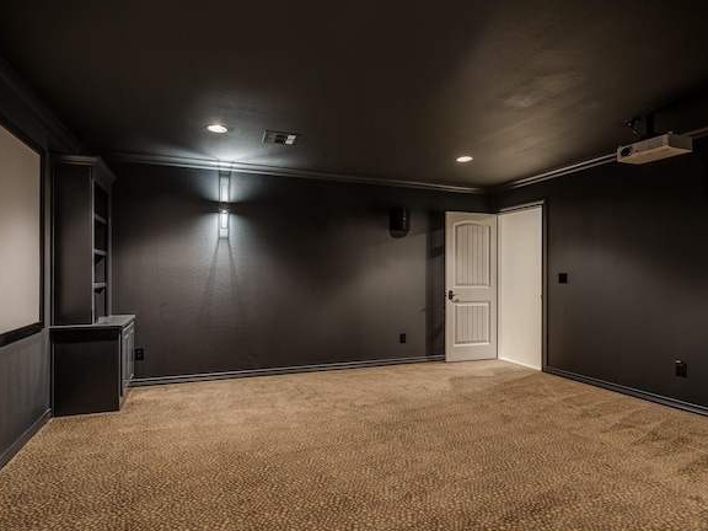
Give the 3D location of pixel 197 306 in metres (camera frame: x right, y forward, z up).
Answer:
(-1.78, 4.71, -0.47)

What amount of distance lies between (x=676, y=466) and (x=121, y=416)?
4141 mm

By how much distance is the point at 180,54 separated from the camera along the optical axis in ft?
7.79

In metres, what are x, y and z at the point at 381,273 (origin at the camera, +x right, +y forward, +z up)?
(0.37, 5.60, -0.11)

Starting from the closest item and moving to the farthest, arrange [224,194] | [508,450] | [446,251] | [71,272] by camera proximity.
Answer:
[508,450] → [71,272] → [224,194] → [446,251]

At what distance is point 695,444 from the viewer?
3.05 metres

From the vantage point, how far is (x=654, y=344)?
4.07m

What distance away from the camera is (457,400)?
4.09 m

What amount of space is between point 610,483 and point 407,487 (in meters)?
1.19

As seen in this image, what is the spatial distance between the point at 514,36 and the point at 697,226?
2835 mm

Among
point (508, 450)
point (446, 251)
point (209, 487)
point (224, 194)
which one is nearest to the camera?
point (209, 487)

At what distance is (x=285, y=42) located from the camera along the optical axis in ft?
7.43

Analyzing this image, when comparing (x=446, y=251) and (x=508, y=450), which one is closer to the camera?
(x=508, y=450)

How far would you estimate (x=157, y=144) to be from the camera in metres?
4.08

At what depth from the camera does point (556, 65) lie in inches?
99.5

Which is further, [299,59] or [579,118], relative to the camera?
[579,118]

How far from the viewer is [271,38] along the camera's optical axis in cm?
222

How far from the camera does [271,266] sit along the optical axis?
505 centimetres

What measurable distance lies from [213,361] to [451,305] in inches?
126

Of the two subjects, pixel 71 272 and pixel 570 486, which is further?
pixel 71 272

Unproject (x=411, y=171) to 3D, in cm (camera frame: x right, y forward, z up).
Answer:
(71, 519, 117)

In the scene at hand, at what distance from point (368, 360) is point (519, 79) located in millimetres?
3805

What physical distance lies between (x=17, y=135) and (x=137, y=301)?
2127 millimetres
